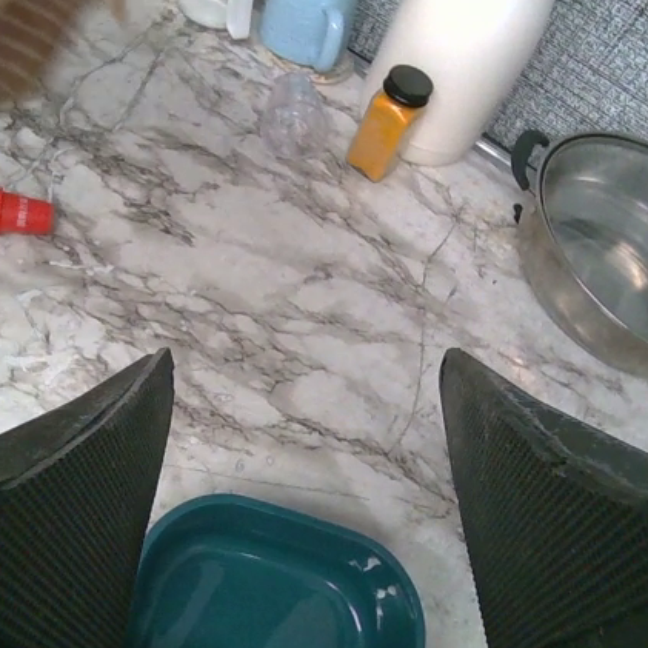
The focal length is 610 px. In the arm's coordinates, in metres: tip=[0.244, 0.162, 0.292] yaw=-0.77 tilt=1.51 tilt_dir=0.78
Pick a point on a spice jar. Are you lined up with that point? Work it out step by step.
Spice jar: at (402, 96)
Spot straight below the gripper: (189, 584)
Gap right in the image: about 0.128 m
Gap up in the image: about 0.375 m
Image right, in the arm's axes = (cos(yaw), sin(yaw)) = (cos(-0.77), sin(-0.77)) = (0.718, -0.696)
Image up, in the arm's axes = (-sin(yaw), cos(yaw)) = (0.696, 0.718)
Move = gap right * image right + gap up * image up = 0.128 * (0.718, -0.696) + 0.375 * (0.696, 0.718) = (0.353, 0.180) m
Target = tip + move = (0.244, 0.162) + (0.353, 0.180) = (0.597, 0.342) m
Distance to move = sqrt(0.353^2 + 0.180^2) = 0.396 m
Lined up (within 0.02 m)? 0.396 >= 0.02, so no
